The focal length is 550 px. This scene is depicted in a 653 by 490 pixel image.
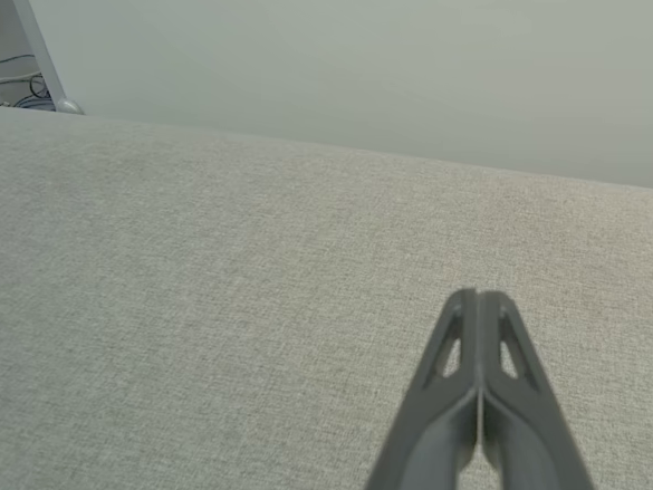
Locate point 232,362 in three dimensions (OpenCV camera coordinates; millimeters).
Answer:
(-43, 57, 280)

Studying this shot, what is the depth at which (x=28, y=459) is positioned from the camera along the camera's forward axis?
25.5cm

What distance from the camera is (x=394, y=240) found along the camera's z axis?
0.347 m

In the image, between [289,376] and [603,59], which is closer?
[289,376]

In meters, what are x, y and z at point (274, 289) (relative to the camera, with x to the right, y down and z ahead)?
(-0.027, 0.025, 0.319)

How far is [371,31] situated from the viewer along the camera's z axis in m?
0.623

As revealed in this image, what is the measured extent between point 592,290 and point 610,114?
35.1 cm

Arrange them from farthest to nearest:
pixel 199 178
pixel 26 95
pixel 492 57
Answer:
pixel 26 95
pixel 492 57
pixel 199 178

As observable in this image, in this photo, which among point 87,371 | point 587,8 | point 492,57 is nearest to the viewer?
point 87,371

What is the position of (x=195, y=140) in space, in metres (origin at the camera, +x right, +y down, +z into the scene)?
(-0.106, -0.088, 0.498)

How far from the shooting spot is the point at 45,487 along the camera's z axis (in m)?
0.244

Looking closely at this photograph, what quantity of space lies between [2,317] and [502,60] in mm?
496

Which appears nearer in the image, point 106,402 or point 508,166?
point 106,402

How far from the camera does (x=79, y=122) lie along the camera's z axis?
21.72 inches

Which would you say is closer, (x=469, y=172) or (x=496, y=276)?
(x=496, y=276)

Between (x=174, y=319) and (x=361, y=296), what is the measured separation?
0.316 ft

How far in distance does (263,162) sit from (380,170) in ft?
0.300

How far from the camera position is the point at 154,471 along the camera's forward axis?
24.1 cm

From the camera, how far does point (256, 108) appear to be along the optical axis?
75.5cm

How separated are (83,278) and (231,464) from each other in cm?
15.7

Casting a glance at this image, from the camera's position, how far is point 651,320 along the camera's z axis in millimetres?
269

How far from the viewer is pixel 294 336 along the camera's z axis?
11.32 inches

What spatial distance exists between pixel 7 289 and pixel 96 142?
0.623ft
